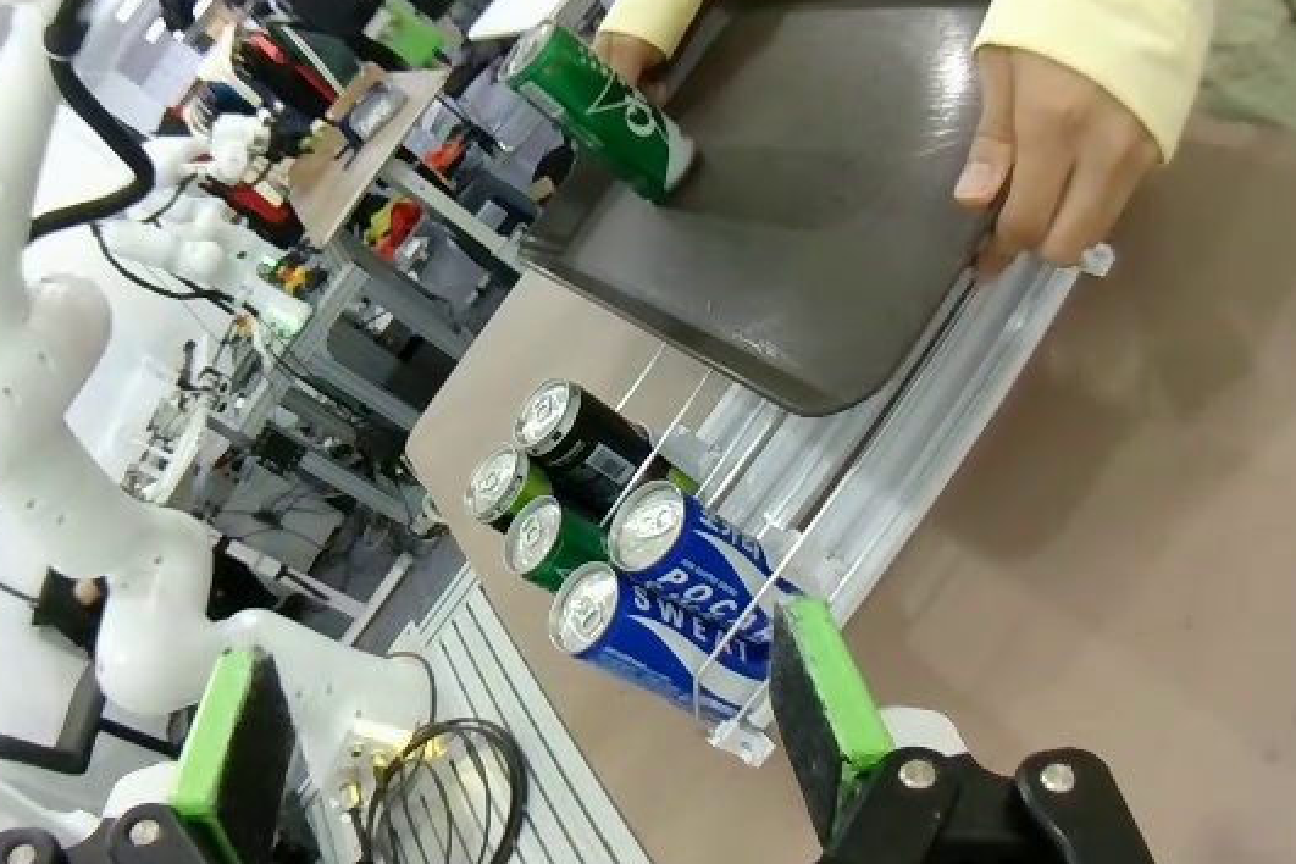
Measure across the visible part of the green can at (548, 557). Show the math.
Real span ≈ 4.7 cm
Endpoints: (534, 582), (576, 513)
Span in pixels = √((576 − 534)² + (582 − 513)²) = 81 px
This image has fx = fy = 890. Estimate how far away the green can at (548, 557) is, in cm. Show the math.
Depth = focal length × real span ÷ span in pixels = 890 × 4.7 ÷ 81 = 51.6 cm
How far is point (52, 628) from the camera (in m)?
2.985
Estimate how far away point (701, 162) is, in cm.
60.7
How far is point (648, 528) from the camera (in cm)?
45.1
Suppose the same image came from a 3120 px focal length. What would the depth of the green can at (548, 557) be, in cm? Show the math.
Depth = focal length × real span ÷ span in pixels = 3120 × 4.7 ÷ 81 = 181.0 cm
